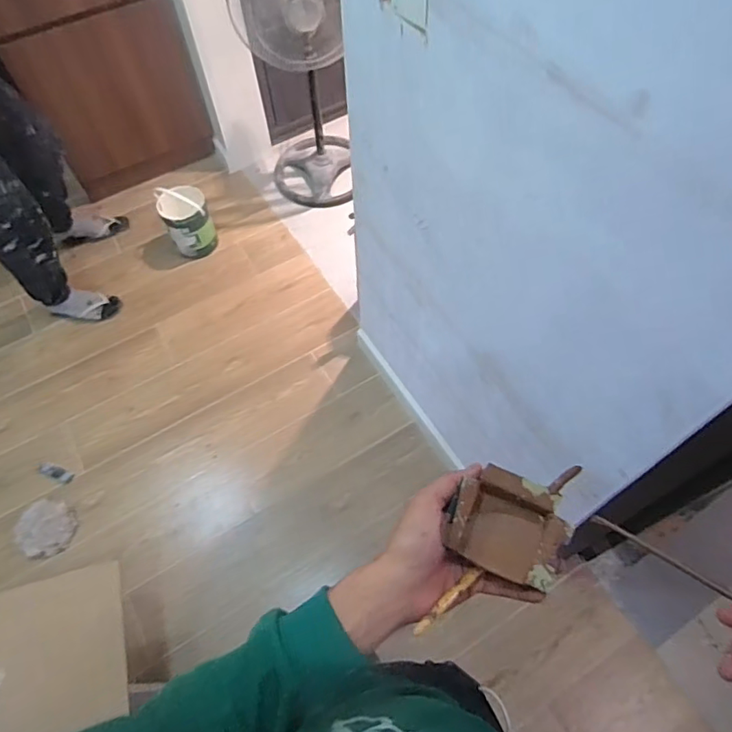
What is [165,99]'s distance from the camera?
2280 millimetres

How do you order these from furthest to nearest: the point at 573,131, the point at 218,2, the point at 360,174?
the point at 218,2, the point at 360,174, the point at 573,131

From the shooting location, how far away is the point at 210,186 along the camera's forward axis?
2.413 m

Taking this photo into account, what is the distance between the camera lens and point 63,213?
79.10 inches

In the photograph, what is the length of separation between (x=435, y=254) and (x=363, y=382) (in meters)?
0.723

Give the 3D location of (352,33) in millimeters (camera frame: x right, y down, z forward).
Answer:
(-24, -588, 949)

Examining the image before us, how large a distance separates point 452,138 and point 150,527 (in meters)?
1.355

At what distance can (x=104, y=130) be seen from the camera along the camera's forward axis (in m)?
2.242

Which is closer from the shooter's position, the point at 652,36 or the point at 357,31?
the point at 652,36

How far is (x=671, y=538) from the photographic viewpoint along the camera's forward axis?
1568 mm

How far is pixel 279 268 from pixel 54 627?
4.424 ft

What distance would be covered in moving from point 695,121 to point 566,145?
0.551ft

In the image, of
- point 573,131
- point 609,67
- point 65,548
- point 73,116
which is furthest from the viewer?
point 73,116

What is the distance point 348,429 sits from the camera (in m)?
1.710

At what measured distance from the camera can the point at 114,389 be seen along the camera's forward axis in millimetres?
1789

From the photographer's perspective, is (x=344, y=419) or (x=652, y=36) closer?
(x=652, y=36)

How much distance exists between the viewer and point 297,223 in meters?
2.260

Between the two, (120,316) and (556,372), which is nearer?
(556,372)

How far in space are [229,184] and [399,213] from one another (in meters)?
1.494

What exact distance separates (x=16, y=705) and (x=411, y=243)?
124.1cm

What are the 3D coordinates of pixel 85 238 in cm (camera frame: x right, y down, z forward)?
(-115.9, -52.6, 221.9)

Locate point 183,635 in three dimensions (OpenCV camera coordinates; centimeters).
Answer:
(-49.3, 72.9, 145.2)

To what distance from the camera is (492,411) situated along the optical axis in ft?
3.896
